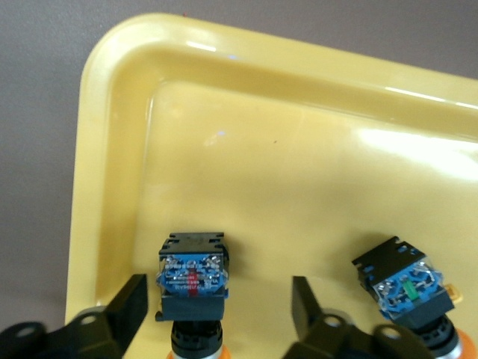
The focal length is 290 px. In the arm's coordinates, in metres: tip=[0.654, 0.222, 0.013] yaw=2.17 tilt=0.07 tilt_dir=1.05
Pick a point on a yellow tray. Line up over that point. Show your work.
Yellow tray: pixel (308, 151)
Spot straight below the gripper: (221, 286)
Gap right in the picture: about 0.052 m
Gap up in the picture: about 0.074 m
Picture right, in the arm's axes = (cos(yaw), sin(yaw)) = (cos(2.17), sin(2.17)) = (-0.564, 0.826)
Picture up, in the arm's axes = (-sin(yaw), cos(yaw)) = (-0.826, -0.564)
Move = gap right * picture right + gap up * picture up = 0.052 * (-0.564, 0.826) + 0.074 * (-0.826, -0.564) = (-0.090, 0.001) m
New position = tip + move = (0.654, 0.222) + (-0.090, 0.001) = (0.564, 0.223) m
Length of the move = sqrt((-0.090)^2 + 0.001^2) = 0.090 m
Lined up already (within 0.02 m)? 0.090 >= 0.02, so no
